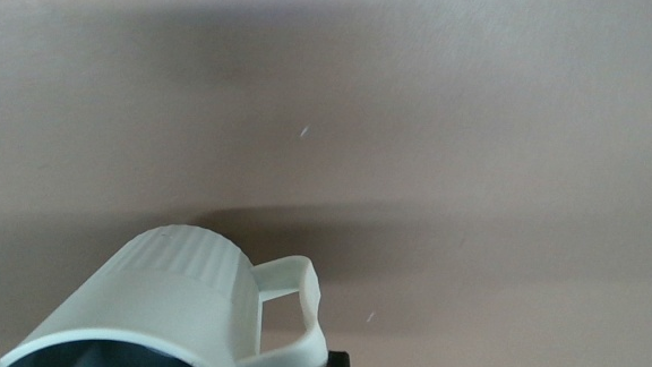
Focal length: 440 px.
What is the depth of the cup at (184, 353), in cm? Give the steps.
Actual size ≈ 9.2 cm
Edge pixels: (4, 355), (326, 353)
Size in the image = √((326 - 4)² + (355 - 353)²) = 322 px
Depth = focal length · actual size / size in the image = 440 · 9.2 / 322 = 12.6 cm
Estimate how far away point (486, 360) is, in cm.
26.2
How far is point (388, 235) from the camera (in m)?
0.230
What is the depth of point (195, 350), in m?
0.124
